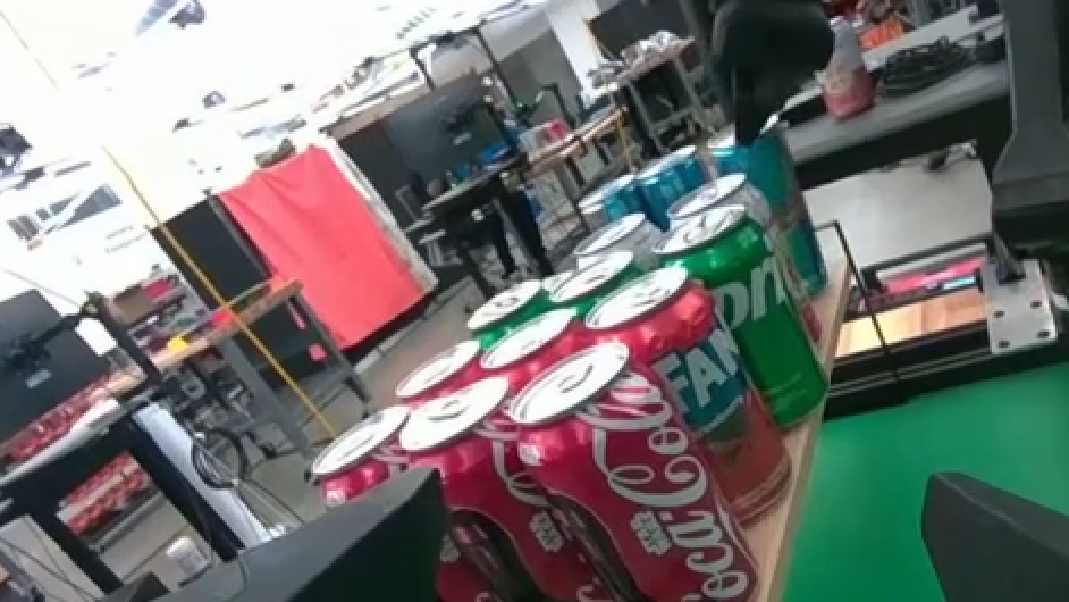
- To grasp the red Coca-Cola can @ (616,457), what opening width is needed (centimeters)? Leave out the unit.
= 6.0
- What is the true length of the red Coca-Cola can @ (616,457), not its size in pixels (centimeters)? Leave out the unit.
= 11.2
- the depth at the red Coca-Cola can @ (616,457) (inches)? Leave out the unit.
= 10.7
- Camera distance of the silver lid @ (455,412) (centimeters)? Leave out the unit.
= 32.0
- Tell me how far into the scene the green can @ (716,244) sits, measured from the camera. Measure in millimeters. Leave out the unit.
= 375
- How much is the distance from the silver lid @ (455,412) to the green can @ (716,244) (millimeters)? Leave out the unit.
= 156
